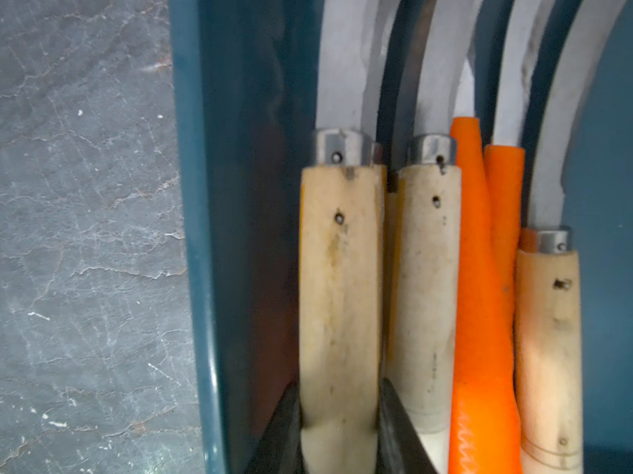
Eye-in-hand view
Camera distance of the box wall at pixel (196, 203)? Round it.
7 cm.
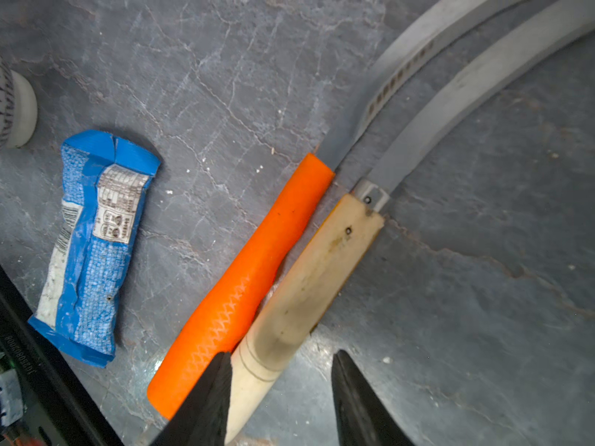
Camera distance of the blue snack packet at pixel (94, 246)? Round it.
13 cm.
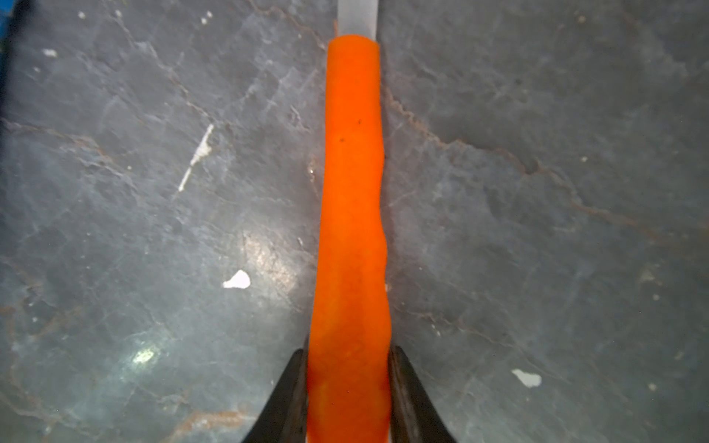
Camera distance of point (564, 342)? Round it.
9 cm.
